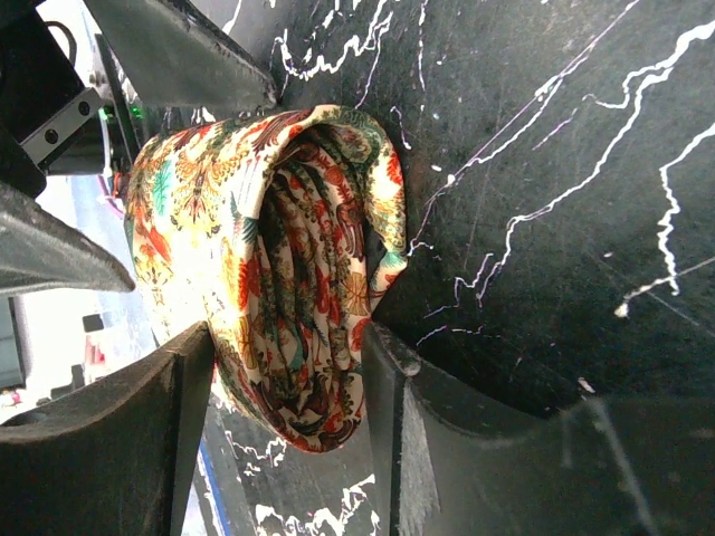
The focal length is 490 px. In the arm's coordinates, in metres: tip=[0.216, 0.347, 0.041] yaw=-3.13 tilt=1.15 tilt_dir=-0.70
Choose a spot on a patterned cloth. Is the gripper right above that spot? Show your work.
Patterned cloth: at (256, 190)
Spot straight below the gripper: (287, 329)
Error right in the picture ≈ 0.027 m (measured in the arm's xy plane; from this camera angle, the point appears left of the landing spot)
Error up in the picture ≈ 0.044 m
Picture right, in the arm's axes = (cos(yaw), sin(yaw)) = (cos(-3.13), sin(-3.13)) = (-1.000, -0.012)
Picture up, in the arm's axes = (-sin(yaw), cos(yaw)) = (0.012, -1.000)
Move = error right × picture right + error up × picture up = 0.027 × (-1.000, -0.012) + 0.044 × (0.012, -1.000) = (-0.026, -0.044) m
Goal = tip + move = (0.216, 0.347) + (-0.026, -0.044) = (0.190, 0.303) m
Distance to move = √((-0.026)² + (-0.044)²) = 0.051 m
Lined up (within 0.02 m)? 0.051 ≥ 0.02, so no
